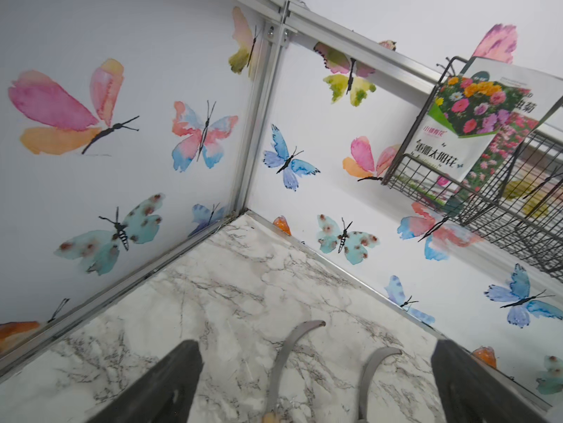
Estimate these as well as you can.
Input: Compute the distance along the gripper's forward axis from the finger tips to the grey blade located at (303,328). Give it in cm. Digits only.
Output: 22.0
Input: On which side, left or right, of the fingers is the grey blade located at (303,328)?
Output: left
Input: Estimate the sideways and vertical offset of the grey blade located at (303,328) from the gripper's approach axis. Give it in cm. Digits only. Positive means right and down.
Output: [-1.6, 25.8]
